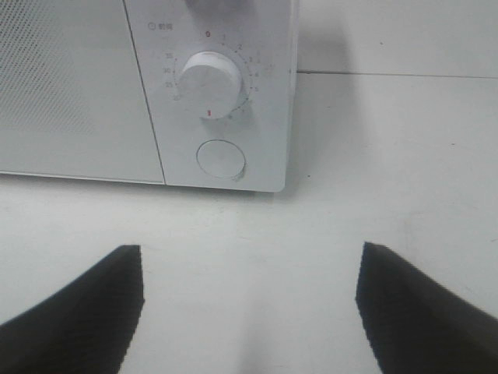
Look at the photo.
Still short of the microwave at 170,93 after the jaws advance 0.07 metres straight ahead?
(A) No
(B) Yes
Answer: (B) Yes
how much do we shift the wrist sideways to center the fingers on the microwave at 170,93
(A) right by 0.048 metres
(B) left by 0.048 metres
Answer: (B) left by 0.048 metres
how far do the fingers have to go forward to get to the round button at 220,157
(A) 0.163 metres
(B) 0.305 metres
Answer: (A) 0.163 metres
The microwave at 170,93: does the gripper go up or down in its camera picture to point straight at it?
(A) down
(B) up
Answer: (B) up
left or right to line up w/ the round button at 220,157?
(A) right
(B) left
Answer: (B) left
